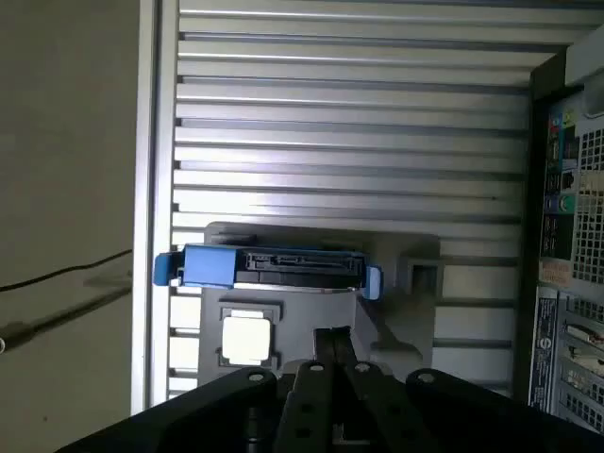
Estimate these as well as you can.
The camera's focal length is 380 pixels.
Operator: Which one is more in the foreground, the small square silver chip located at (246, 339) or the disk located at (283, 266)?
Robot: The disk.
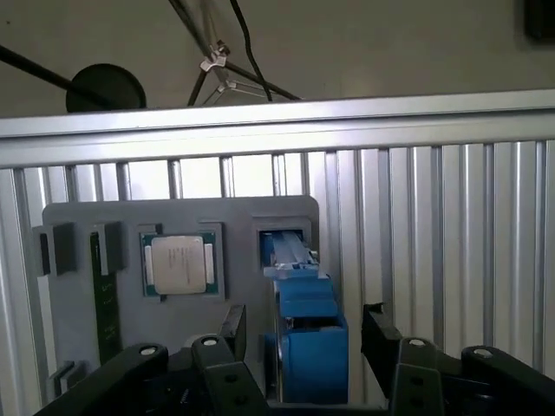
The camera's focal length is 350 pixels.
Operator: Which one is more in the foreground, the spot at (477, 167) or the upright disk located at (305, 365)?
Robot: The upright disk located at (305, 365).
